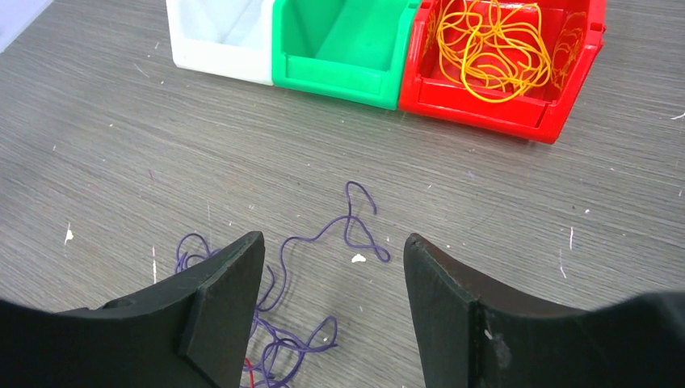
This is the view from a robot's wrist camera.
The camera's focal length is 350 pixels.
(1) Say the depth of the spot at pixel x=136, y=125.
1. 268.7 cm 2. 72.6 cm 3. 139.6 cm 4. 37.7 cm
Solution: 4. 37.7 cm
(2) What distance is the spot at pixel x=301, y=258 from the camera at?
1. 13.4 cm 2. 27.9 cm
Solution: 2. 27.9 cm
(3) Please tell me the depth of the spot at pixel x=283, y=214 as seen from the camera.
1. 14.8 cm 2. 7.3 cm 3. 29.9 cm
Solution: 3. 29.9 cm
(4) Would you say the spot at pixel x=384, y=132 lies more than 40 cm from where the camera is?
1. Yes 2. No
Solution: 2. No
